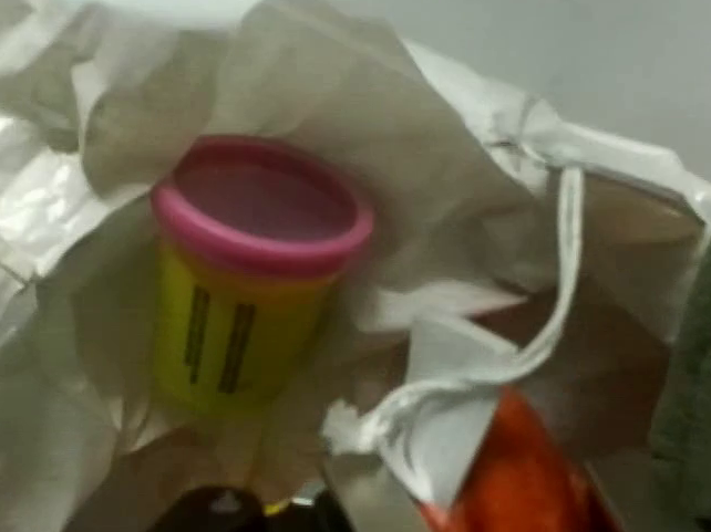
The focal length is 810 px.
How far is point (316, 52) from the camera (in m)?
0.161
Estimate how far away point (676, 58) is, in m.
0.166
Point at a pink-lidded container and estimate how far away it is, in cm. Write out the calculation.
Position in the image: (265, 217)
Opposite edges: (160, 229), (318, 319)
Span in the image = sqrt((318 - 160)**2 + (319 - 229)**2) = 182 px
Physical span ~ 4.1 cm
Depth = focal length * physical span / span in the image = 810 * 4.1 / 182 = 18.2 cm
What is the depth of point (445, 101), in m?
0.167
